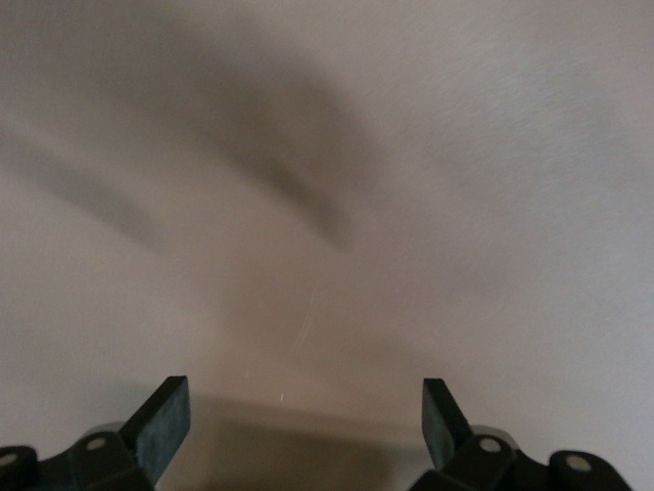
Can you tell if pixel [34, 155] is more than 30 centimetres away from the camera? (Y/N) N.
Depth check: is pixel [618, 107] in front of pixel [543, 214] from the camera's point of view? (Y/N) Y.
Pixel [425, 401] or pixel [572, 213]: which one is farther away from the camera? Pixel [572, 213] is deeper.
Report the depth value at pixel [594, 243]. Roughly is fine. The depth is 20 centimetres.
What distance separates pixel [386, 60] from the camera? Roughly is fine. Close to 15 centimetres.
